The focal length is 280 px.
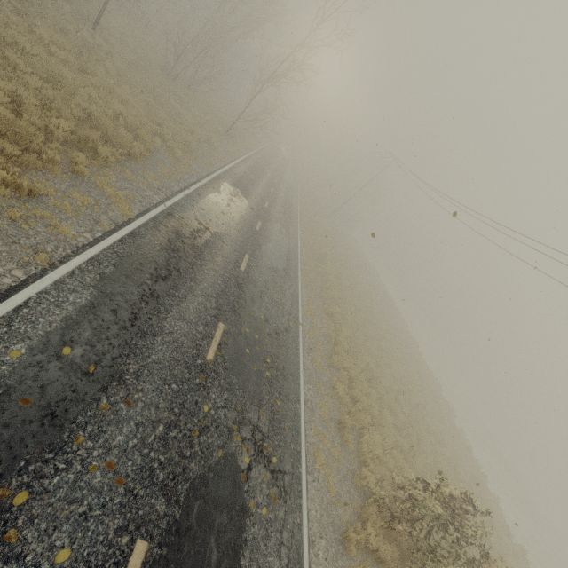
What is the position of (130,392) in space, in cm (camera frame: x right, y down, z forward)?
(-279, 197, 515)

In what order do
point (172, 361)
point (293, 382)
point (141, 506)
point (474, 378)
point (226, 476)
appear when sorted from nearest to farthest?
point (141, 506) < point (226, 476) < point (172, 361) < point (293, 382) < point (474, 378)

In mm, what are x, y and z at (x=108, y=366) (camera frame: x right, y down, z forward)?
(-3187, 1509, 5164)

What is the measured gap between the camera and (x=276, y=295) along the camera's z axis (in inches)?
488

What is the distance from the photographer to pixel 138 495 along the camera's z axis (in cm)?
430

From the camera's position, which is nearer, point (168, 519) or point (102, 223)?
point (168, 519)

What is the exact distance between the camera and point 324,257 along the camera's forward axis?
77.3 feet

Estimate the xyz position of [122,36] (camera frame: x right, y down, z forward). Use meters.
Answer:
(-11.14, -17.00, 19.53)

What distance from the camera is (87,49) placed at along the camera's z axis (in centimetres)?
1320

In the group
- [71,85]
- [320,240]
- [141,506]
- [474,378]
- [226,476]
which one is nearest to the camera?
[141,506]

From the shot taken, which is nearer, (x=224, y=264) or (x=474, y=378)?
(x=224, y=264)

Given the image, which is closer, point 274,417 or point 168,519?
point 168,519

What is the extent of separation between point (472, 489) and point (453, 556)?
1104 centimetres

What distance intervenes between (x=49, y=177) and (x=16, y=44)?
613cm

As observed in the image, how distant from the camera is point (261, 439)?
6.81 m

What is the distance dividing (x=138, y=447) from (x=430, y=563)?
26.7ft

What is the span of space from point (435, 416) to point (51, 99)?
26.1 metres

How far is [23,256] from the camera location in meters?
5.49

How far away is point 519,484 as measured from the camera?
30562 mm

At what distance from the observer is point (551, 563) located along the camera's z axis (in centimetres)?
2131
